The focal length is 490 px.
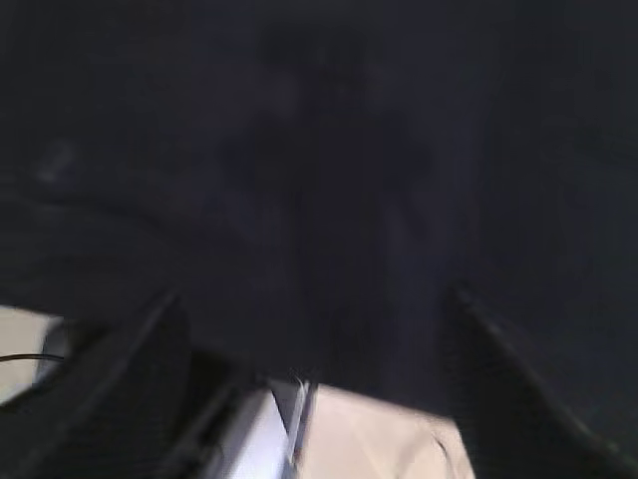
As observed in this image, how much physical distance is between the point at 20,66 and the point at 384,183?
0.902 ft

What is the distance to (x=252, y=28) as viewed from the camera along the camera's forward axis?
34.6 centimetres

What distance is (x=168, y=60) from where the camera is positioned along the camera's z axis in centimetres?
34.7

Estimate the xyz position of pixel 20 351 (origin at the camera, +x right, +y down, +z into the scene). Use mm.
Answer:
(-220, 95, 361)

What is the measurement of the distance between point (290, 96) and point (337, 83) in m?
0.03

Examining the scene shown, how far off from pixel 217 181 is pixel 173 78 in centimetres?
7.9

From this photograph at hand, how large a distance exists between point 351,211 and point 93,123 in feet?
0.63

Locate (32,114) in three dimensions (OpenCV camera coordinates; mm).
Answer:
(-206, -76, 352)

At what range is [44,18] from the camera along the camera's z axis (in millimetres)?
357

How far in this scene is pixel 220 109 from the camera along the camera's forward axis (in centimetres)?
34.4

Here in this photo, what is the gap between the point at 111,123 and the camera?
347 millimetres

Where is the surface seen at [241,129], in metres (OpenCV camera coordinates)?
(-0.056, -0.064, 0.342)

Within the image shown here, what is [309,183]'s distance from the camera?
33.9cm

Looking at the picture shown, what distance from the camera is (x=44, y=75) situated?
0.35m

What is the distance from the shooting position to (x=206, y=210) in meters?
0.34

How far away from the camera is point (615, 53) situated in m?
0.34

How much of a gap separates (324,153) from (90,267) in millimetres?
180

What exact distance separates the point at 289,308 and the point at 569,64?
25.5cm
